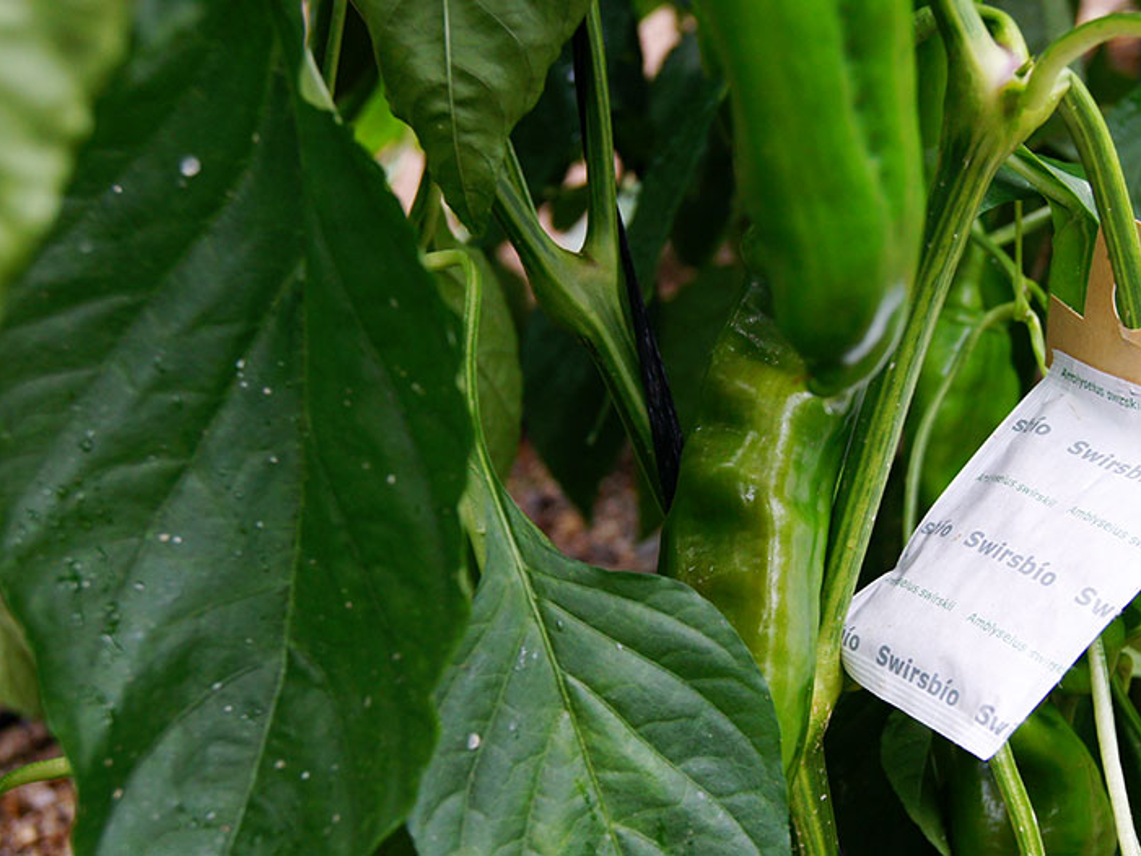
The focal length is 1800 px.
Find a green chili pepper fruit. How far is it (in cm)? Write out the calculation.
Pixel: (759, 505)
Edge pixels: (749, 290), (788, 765)
Apparent span = sqrt((788 - 749)^2 + (765 - 290)^2) = 477 px
True span ≈ 9.4 cm
Distance = focal length * true span / apparent span = 1800 * 9.4 / 477 = 35.5 cm
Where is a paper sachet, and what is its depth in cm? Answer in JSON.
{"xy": [1057, 515], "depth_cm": 35.6}
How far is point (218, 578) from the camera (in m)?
0.303
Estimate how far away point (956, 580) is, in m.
0.360
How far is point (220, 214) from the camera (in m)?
0.300
